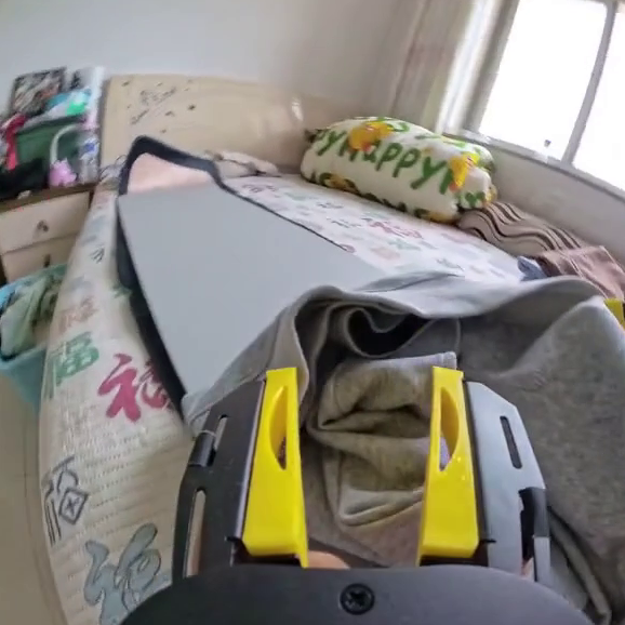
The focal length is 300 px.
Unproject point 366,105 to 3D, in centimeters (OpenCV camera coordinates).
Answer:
(36.9, -173.8, 221.8)

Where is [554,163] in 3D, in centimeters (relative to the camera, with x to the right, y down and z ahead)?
(132.8, -93.4, 129.4)

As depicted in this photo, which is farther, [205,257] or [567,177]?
[567,177]

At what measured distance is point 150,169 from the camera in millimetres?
1225

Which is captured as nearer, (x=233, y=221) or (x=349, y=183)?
(x=233, y=221)

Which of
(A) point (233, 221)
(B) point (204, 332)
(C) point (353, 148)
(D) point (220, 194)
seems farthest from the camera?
(C) point (353, 148)

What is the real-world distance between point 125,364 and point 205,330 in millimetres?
104

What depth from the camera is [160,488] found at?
0.199 meters

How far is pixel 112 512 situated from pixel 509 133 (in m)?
2.482

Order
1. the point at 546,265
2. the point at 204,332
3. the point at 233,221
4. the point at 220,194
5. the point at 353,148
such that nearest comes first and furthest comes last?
1. the point at 204,332
2. the point at 546,265
3. the point at 233,221
4. the point at 220,194
5. the point at 353,148

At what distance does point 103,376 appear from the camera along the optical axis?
29.6 centimetres

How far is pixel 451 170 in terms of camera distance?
1.286 meters

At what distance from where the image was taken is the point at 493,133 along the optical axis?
171.2 cm

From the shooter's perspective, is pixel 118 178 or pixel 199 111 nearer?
pixel 118 178

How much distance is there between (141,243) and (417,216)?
4.256ft

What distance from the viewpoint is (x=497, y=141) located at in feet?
5.217

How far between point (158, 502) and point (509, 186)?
6.687ft

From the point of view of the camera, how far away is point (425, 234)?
1109 millimetres

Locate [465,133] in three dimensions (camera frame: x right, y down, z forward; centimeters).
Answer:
(96.5, -125.6, 171.4)

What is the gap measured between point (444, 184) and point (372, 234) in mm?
700

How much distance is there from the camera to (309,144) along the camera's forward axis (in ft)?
6.643

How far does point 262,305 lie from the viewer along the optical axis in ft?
1.386

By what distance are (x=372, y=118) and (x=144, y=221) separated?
151.5 centimetres
